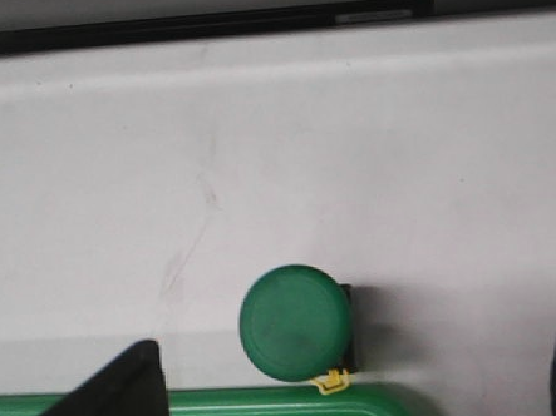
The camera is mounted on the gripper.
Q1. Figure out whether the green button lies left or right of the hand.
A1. From the hand's current position, the green button is to the left.

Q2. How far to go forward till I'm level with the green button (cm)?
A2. For the fingertips to be even with the green button, the arm must advance 8.4cm.

